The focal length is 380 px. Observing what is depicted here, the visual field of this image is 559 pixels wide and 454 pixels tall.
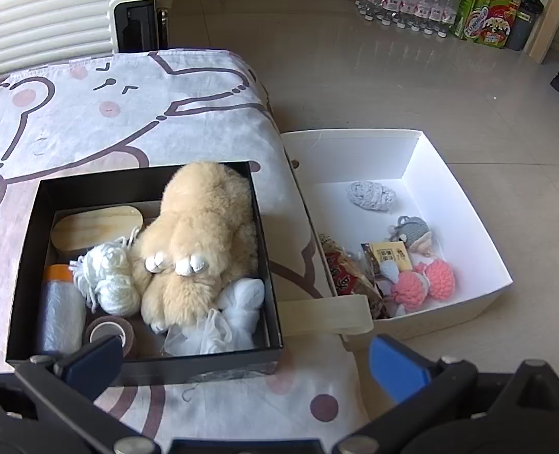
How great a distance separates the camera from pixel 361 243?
1.915ft

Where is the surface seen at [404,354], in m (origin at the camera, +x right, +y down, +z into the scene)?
(0.036, 0.036, 0.101)

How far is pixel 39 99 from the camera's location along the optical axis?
1.618ft

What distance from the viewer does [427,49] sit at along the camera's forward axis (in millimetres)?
1186

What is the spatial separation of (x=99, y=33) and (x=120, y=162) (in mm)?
303

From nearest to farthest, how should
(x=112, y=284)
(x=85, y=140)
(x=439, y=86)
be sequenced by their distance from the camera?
(x=112, y=284) < (x=85, y=140) < (x=439, y=86)

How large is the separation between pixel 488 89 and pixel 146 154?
112.4 centimetres

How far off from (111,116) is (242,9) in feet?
3.114

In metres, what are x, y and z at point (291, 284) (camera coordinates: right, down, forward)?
(0.012, 0.054, 0.356)

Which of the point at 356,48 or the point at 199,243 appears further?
the point at 356,48

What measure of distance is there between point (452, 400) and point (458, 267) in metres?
0.545

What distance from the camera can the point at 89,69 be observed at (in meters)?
0.540

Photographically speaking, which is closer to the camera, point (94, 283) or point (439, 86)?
point (94, 283)

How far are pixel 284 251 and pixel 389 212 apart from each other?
1.043 feet

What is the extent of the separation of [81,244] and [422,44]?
1.316 meters

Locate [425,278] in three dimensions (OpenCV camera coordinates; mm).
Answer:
(213, 72, 526)

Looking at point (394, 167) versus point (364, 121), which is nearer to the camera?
point (394, 167)

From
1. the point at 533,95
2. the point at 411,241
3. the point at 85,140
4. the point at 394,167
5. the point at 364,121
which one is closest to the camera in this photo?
the point at 85,140

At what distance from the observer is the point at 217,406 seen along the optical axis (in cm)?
27.4

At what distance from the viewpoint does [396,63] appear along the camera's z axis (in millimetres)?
1055

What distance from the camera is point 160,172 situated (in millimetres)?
332

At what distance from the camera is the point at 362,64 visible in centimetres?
101.0

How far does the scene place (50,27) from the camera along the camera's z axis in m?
0.495
